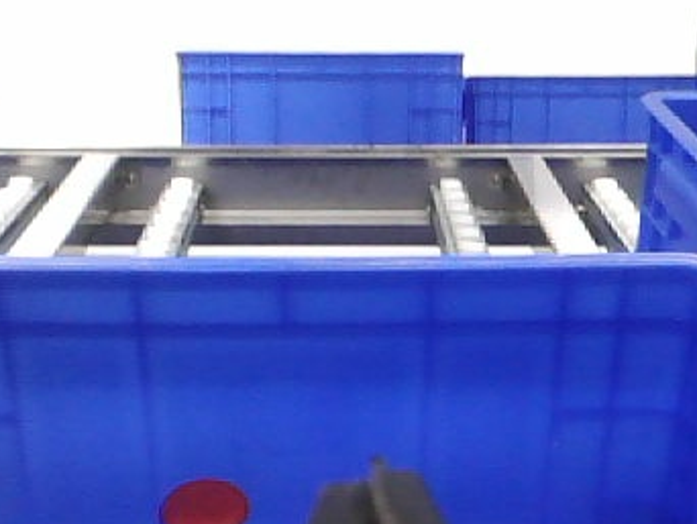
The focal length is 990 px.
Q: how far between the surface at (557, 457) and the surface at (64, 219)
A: The distance of the surface at (557, 457) from the surface at (64, 219) is about 528 mm.
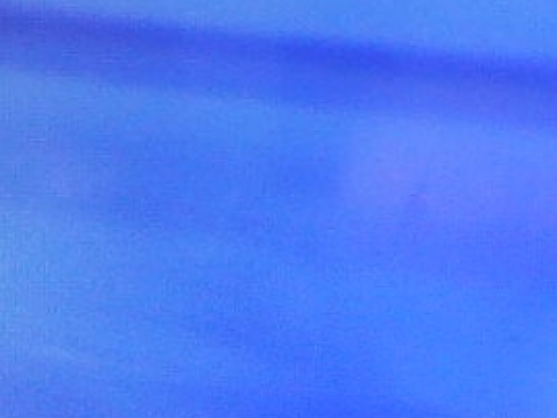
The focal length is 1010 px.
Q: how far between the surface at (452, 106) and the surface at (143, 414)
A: The distance of the surface at (452, 106) from the surface at (143, 414) is about 99 mm.
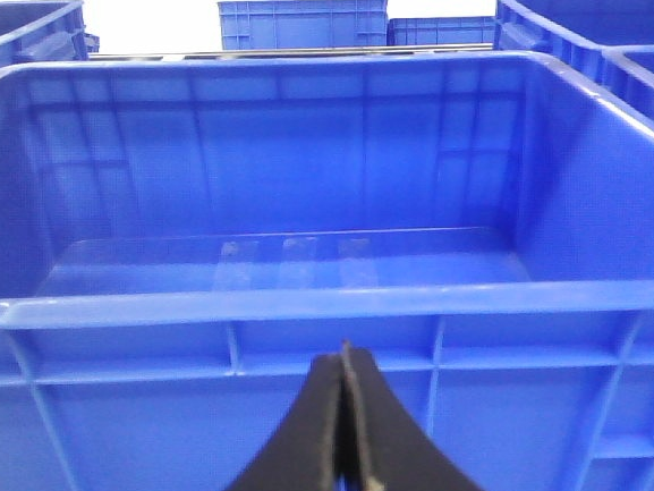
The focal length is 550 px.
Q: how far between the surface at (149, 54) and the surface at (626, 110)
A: The distance of the surface at (149, 54) from the surface at (626, 110) is about 862 mm.
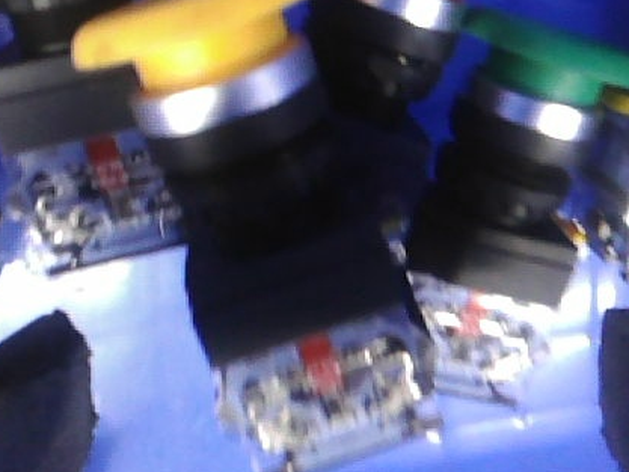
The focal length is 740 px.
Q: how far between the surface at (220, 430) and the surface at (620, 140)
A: The distance of the surface at (220, 430) from the surface at (620, 140) is about 114 mm.
